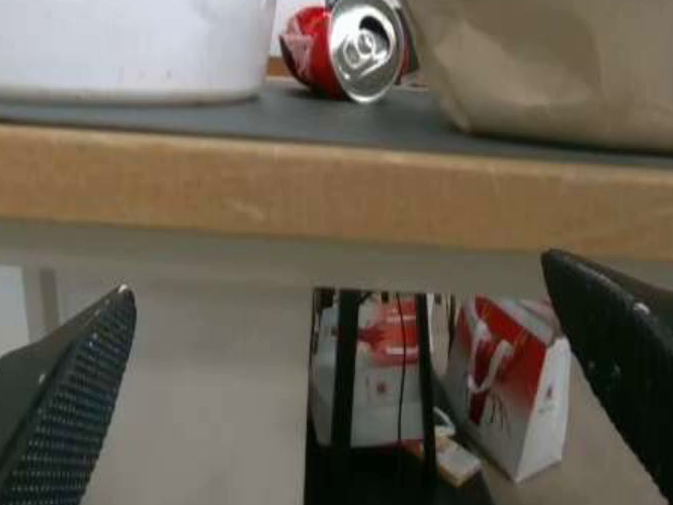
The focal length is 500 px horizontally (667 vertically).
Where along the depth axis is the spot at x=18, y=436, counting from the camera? 7.2 cm
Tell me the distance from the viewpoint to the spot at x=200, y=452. 92.5 cm
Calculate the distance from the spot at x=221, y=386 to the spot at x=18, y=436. 85.7 cm
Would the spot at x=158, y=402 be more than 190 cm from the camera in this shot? no
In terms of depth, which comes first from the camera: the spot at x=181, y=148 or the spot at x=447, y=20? the spot at x=181, y=148
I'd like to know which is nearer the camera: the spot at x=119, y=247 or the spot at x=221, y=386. the spot at x=119, y=247
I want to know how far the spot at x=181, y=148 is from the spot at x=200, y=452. 86.0 cm
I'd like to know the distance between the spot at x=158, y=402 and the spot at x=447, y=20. 84.4 cm
